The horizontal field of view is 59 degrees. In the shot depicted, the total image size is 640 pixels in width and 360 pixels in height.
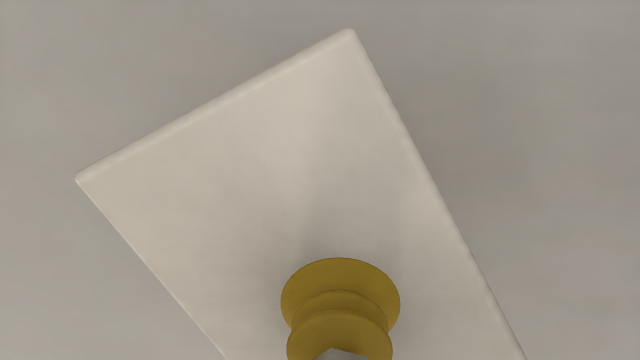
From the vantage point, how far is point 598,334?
0.774 feet

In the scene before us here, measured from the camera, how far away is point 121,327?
0.25 meters

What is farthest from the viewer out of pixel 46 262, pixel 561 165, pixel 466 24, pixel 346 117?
pixel 46 262

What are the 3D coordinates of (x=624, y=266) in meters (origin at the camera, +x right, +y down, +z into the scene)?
(0.117, 0.033, 0.219)

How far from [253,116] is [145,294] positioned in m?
0.16

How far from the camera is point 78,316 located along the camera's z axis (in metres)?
0.25

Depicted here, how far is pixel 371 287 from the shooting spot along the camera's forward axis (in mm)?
112

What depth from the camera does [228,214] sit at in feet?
0.36

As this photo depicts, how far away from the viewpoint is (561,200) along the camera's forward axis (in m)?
0.21

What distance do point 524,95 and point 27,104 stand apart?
0.17 meters

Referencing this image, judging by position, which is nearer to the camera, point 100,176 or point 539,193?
point 100,176

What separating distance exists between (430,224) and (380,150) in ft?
0.06

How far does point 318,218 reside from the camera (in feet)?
0.36

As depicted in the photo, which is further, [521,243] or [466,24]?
[521,243]

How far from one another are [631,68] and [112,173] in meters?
0.16

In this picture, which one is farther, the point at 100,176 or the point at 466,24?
the point at 466,24

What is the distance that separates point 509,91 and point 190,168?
4.82 inches

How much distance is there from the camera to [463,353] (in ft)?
0.41

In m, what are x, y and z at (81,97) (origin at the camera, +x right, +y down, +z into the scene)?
(-0.082, -0.028, 0.196)

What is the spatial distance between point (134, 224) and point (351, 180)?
4.3cm

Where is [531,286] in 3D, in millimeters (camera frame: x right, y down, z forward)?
(84, 42, 226)

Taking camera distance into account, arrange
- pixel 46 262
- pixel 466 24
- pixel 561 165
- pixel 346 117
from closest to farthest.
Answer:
pixel 346 117, pixel 466 24, pixel 561 165, pixel 46 262

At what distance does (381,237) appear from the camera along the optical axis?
0.11 m
